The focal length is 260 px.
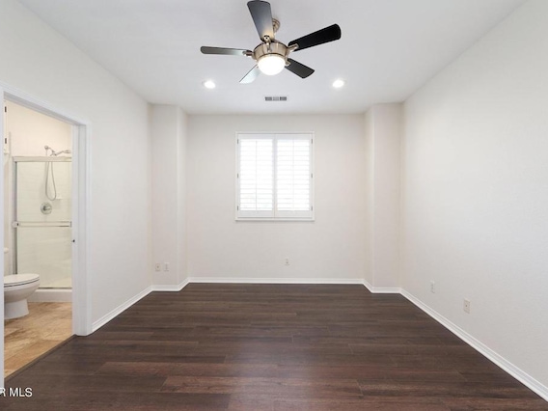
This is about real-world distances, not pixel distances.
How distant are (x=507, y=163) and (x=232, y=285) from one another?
356cm

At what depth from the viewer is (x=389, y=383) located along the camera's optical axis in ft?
6.14

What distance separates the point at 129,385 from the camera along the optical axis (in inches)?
71.7

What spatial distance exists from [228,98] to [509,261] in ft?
11.3

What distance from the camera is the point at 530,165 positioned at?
1863mm

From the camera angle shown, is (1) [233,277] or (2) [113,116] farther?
(1) [233,277]

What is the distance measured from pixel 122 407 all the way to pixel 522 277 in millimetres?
2888

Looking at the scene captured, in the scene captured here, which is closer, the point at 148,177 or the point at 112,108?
the point at 112,108

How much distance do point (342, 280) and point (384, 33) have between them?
10.8 ft

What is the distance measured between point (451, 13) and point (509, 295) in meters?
2.21

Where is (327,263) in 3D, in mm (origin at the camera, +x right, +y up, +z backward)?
(855, -939, -4182)

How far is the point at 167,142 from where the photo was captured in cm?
381

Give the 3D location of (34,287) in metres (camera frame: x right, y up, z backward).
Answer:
(-2.69, -0.93, -2.88)

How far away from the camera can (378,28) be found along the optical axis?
2158 mm

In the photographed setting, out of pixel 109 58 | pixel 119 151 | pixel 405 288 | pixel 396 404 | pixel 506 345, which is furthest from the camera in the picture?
pixel 405 288

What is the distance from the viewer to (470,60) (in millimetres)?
2425

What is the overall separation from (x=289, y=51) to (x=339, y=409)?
8.06 feet

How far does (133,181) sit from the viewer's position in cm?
334

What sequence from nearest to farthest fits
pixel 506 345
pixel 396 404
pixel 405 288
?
pixel 396 404
pixel 506 345
pixel 405 288

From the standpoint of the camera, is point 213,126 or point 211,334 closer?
point 211,334

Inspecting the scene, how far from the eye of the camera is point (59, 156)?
11.7 feet

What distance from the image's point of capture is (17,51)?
6.00ft

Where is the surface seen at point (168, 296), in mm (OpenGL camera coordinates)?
(-1469, -1265, -3583)
